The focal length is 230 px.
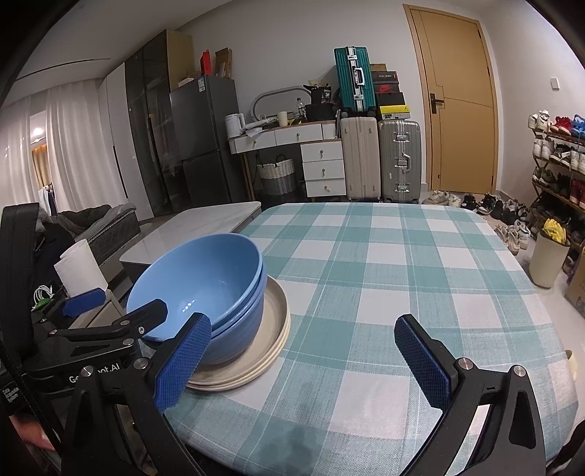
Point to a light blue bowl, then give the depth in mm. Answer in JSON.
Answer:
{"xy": [197, 278], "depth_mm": 281}

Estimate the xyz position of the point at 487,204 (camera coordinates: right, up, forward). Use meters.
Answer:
(1.612, 0.433, 1.437)

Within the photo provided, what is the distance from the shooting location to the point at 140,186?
223.7 cm

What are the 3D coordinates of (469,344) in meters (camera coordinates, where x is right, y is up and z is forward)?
(0.213, -0.115, 0.210)

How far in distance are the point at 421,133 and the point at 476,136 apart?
0.661 meters

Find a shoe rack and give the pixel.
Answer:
(559, 161)

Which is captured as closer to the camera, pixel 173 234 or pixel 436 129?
pixel 173 234

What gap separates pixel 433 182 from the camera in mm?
1972

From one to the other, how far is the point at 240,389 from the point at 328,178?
1.770 meters

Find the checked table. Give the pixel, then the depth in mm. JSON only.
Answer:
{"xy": [365, 275], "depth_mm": 369}

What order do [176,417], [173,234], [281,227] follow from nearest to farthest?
1. [176,417]
2. [281,227]
3. [173,234]

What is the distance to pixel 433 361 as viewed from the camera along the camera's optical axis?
0.068 metres

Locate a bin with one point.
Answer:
(548, 260)

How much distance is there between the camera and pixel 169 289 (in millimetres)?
253

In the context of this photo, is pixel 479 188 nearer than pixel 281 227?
No

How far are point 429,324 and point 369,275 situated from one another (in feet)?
0.449

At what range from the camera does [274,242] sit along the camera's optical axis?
0.510 m

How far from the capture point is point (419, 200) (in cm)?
176.0

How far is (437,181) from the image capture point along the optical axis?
6.396 feet

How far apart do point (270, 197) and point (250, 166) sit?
425 millimetres

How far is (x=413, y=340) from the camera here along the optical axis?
8.5 cm
